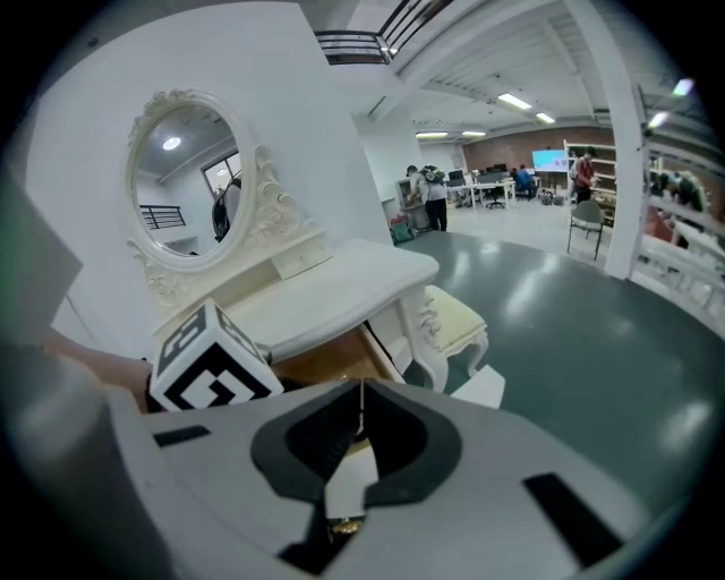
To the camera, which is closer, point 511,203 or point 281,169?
point 281,169

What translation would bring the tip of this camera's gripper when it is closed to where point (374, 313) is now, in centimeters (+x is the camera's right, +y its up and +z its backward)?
(2.3, 2.3, -15.3)

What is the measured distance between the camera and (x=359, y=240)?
58.9 cm

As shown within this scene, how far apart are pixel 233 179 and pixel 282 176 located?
17.1 centimetres

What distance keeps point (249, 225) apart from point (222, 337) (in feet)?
1.800

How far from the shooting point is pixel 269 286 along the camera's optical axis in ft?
1.647

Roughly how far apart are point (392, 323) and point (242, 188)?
1.989ft

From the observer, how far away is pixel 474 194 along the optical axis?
408.2 cm

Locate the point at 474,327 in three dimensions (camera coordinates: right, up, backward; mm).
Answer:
(397, -125, -551)

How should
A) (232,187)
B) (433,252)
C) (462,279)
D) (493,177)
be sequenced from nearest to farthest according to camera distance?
1. (232,187)
2. (462,279)
3. (433,252)
4. (493,177)

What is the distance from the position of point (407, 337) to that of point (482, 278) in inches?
63.71

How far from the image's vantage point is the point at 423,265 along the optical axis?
0.916 feet

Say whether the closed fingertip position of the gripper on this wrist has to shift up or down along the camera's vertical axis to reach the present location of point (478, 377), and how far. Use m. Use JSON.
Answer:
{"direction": "down", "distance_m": 0.027}

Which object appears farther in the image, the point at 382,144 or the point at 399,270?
the point at 382,144

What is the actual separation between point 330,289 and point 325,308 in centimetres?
6.5

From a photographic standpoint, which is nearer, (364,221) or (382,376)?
(382,376)

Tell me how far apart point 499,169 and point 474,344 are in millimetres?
5619

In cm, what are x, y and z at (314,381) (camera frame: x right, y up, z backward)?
(-10.1, -17.8, -31.8)

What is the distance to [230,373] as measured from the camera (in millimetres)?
84

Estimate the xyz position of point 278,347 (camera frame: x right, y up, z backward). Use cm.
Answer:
(-12.4, -7.8, -22.6)

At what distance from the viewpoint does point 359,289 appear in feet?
0.927

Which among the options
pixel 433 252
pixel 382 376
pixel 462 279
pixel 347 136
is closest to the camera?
pixel 382 376

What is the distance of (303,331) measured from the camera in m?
0.232

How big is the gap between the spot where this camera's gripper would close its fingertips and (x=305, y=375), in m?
0.286

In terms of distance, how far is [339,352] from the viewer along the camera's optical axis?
366 mm

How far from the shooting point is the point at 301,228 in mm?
542

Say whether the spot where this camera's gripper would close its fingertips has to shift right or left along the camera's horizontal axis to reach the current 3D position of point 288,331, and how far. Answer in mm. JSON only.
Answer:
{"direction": "left", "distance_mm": 108}
